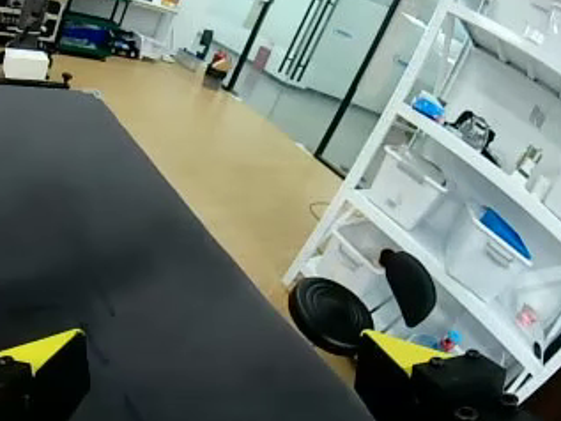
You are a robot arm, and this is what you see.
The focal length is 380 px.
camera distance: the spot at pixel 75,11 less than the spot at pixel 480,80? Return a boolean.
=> false
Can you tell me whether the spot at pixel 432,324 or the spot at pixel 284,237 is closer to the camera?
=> the spot at pixel 432,324
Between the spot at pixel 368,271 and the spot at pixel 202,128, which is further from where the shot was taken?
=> the spot at pixel 202,128
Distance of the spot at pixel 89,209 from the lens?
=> 0.4 metres
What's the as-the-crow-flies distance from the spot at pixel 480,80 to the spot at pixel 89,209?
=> 1.8 metres
